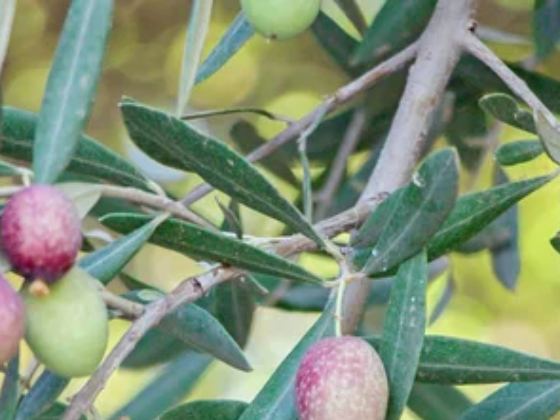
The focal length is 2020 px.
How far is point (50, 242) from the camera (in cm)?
37.8
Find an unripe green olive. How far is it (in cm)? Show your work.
Location: (67, 324)
Edge pixels: (67, 272), (73, 377)
Apparent span = √((73 - 67)² + (377 - 272)²) = 105 px
Actual span ≈ 2.0 cm
Depth = focal length × actual span / apparent span = 2020 × 2.0 / 105 = 38.5 cm
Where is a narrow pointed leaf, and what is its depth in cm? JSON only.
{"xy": [399, 352], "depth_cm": 43.3}
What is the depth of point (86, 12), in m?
0.401
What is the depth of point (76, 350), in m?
0.389
